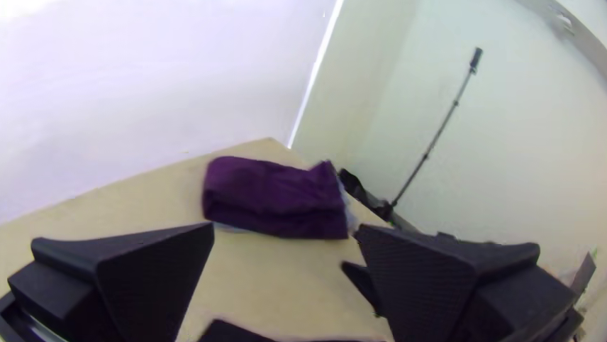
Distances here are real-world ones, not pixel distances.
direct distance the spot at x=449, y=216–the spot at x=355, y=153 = 0.95 m
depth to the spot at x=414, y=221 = 1.88 m
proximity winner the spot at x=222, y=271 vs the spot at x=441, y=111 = the spot at x=222, y=271
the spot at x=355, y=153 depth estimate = 2.04 m
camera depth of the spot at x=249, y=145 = 0.72 m
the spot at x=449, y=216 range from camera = 1.66 m
